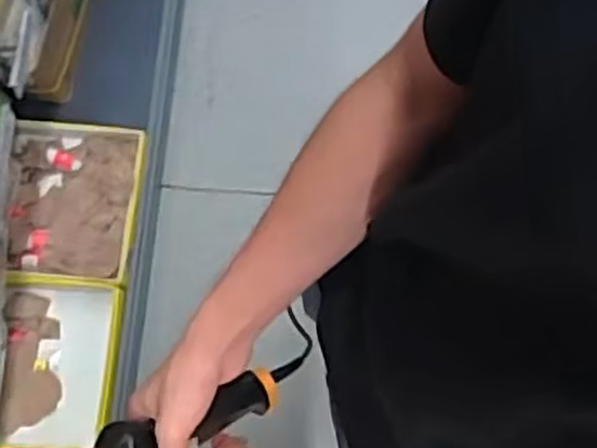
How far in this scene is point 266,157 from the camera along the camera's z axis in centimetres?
163.9

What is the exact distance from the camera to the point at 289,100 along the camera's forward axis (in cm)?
169.2

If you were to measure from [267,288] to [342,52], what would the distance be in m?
1.23

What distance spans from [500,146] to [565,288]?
0.196 feet

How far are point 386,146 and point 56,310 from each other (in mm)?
1059

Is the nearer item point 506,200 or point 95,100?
point 506,200

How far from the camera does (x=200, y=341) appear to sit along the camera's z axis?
1.952ft

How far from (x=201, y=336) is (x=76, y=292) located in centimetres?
91.1

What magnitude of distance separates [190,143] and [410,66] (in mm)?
1186

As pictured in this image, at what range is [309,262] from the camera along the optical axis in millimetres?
565

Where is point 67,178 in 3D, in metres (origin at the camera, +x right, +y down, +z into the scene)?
(-0.404, -0.081, 1.448)

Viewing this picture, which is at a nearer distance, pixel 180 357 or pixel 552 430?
pixel 552 430

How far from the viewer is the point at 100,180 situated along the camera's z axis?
1.44 metres

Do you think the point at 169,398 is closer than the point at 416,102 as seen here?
No

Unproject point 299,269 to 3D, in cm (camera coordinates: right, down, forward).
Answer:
(0.0, 3.1, 57.0)

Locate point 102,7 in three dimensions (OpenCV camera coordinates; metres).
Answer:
(-0.394, -0.435, 1.638)

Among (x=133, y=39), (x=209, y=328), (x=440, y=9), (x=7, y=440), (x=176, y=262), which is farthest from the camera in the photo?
(x=133, y=39)

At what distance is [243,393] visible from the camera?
660mm

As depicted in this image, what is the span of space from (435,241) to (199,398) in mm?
267

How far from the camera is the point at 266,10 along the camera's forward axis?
1.71 m

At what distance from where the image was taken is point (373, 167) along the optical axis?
20.43 inches

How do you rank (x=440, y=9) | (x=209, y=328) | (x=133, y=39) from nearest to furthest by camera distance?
(x=440, y=9), (x=209, y=328), (x=133, y=39)

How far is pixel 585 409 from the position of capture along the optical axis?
0.980 feet
